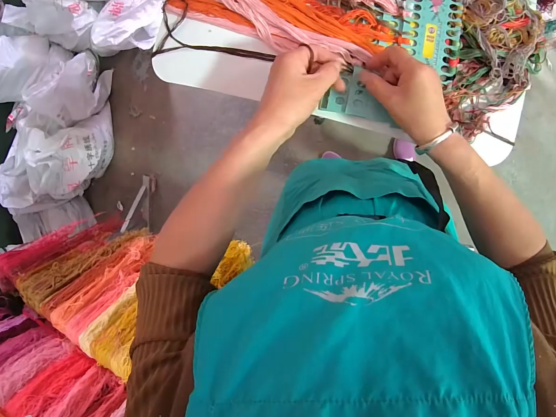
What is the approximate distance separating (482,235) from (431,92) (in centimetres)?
17.9

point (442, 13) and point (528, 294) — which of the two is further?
point (442, 13)

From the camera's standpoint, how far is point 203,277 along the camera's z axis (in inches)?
13.59

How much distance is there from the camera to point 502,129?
302 millimetres

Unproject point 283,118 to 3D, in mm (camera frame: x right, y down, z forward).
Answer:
(4, -92, 289)

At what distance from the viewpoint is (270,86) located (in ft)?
0.970

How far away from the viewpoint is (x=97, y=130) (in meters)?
1.422

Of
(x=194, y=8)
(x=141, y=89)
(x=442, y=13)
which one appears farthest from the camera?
(x=141, y=89)

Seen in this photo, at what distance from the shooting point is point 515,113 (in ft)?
0.961

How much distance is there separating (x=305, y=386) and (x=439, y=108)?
11.59 inches

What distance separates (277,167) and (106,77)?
122.6 centimetres

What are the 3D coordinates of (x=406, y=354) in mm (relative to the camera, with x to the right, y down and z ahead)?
(71, 90, 145)

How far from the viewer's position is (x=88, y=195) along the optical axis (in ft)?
5.600

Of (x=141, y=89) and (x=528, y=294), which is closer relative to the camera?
(x=528, y=294)

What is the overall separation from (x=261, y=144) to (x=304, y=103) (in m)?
0.062

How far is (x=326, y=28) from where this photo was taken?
1.033 ft

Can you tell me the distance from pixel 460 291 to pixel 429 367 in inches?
2.49

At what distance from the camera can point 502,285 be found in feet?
0.567

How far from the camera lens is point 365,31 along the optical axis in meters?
0.306

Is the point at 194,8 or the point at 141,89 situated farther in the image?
the point at 141,89

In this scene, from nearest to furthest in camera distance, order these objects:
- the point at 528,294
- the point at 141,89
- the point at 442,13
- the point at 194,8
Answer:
the point at 528,294
the point at 442,13
the point at 194,8
the point at 141,89

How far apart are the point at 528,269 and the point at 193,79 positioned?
1.684 feet

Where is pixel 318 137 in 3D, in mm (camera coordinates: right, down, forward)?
(177, -315, 1260)
